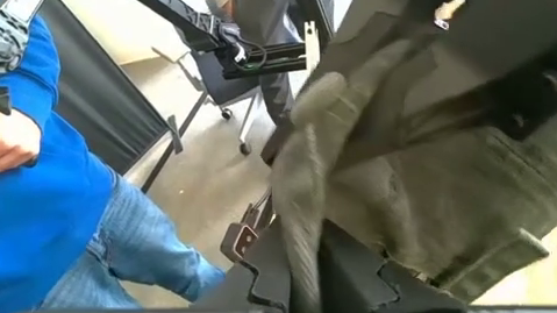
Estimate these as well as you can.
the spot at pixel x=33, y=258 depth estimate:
62.7 cm
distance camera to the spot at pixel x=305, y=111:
10.8 cm
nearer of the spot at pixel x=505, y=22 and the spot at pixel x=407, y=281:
The spot at pixel x=407, y=281
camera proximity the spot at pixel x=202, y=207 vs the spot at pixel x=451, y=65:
The spot at pixel x=451, y=65
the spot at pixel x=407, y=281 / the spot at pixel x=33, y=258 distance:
73.4 cm
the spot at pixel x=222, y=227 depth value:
183.9 cm
